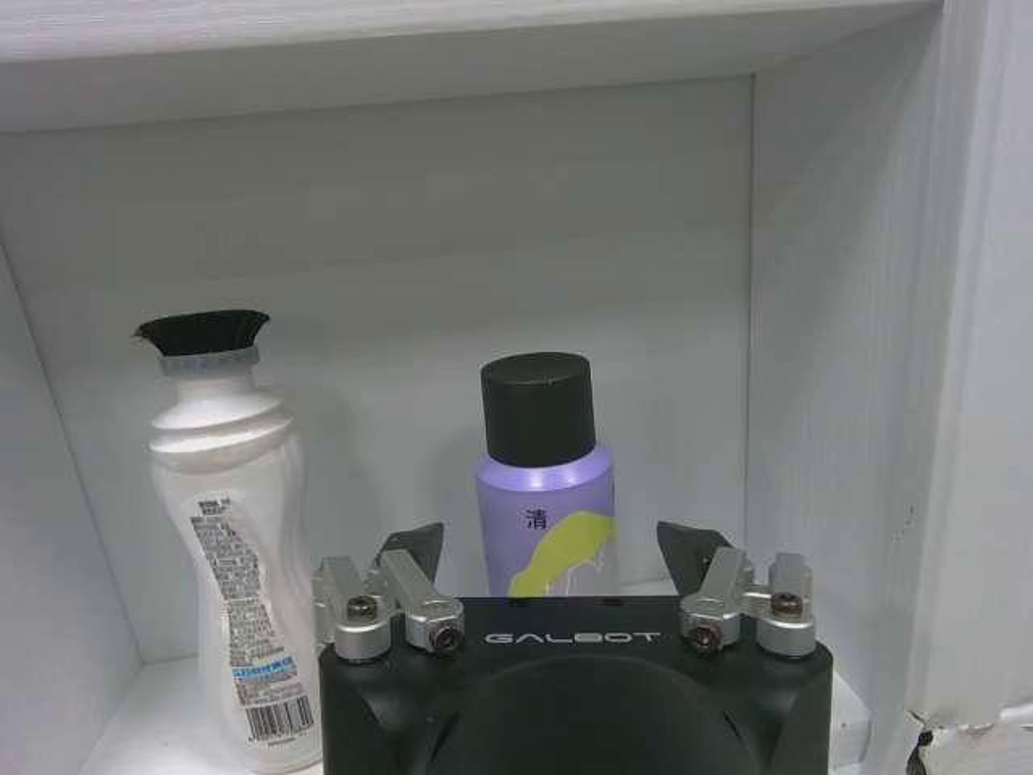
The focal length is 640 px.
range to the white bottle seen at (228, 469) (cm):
18
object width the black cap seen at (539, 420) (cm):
3
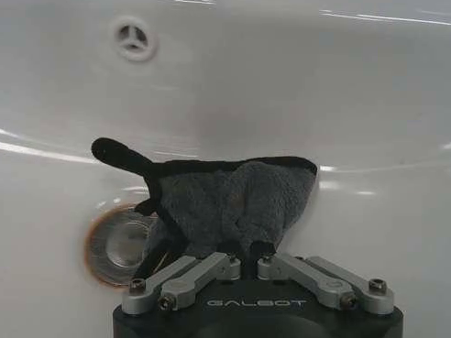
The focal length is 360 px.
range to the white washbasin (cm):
22
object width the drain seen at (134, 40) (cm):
3
